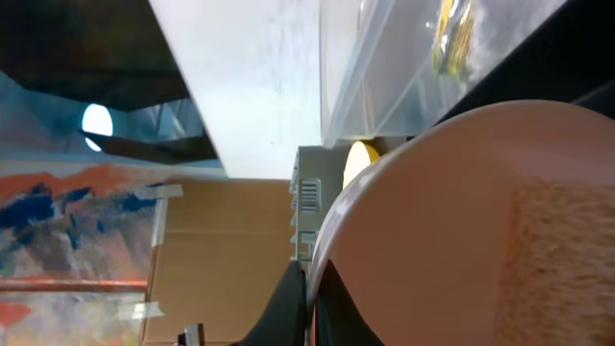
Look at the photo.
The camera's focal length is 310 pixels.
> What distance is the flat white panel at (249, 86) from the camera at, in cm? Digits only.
71.1
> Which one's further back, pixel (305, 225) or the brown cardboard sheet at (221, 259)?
brown cardboard sheet at (221, 259)
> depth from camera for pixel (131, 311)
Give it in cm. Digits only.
109.8
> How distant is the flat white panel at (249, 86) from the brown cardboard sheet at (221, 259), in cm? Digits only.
70.2
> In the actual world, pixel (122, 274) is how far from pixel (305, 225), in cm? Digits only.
92.2
